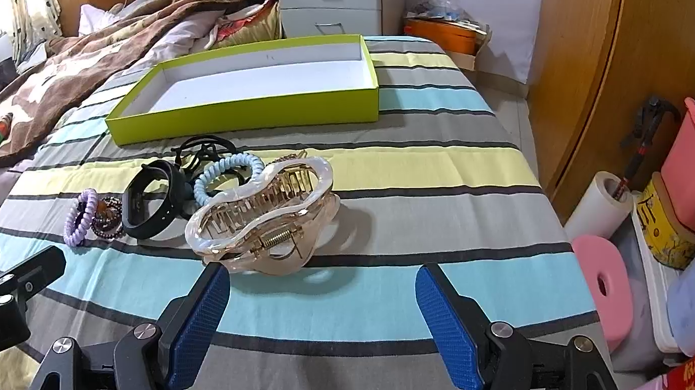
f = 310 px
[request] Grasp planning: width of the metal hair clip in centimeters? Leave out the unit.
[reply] 7.9
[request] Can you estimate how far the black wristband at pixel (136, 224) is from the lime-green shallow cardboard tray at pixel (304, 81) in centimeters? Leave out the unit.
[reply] 23.2
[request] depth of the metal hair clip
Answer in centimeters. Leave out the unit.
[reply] 15.2
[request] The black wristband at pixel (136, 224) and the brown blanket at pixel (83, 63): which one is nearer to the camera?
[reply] black wristband
